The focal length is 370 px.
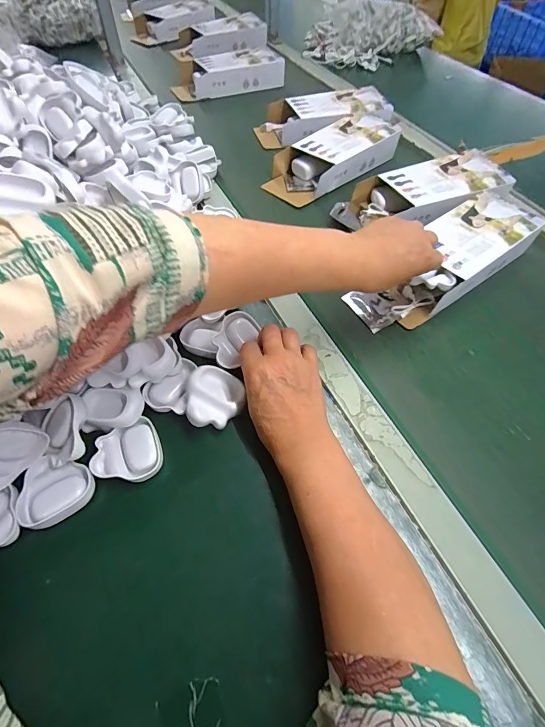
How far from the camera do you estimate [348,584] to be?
0.25m

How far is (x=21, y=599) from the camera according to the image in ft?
0.96

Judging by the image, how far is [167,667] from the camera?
27.2 cm

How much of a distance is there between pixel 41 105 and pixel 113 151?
0.11 m

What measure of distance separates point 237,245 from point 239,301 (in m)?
0.05

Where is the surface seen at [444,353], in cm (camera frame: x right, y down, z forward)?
(20.1, -1.2, 43.2)

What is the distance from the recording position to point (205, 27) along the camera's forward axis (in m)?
0.93

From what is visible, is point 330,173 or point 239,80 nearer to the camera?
point 330,173

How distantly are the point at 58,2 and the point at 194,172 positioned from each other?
80.1 centimetres

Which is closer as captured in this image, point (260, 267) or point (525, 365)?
point (260, 267)

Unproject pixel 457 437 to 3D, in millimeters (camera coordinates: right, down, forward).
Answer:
(188, 75, 378)

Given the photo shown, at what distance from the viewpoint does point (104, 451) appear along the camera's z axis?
0.35m

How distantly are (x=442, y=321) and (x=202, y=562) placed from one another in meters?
0.38

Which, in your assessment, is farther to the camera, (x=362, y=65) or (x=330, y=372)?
(x=362, y=65)

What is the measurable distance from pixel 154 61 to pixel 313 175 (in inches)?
30.51

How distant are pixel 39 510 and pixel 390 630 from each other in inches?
11.42

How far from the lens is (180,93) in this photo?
0.83 m

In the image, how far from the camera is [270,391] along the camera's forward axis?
337mm

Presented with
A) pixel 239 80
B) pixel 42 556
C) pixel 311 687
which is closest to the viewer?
pixel 311 687

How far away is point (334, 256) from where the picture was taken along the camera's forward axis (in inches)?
12.77

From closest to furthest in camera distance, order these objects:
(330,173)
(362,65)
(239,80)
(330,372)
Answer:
(330,372)
(330,173)
(239,80)
(362,65)

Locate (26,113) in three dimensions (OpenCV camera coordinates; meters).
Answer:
(-0.313, -0.319, 0.471)

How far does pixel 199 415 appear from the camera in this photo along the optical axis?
36.2 centimetres
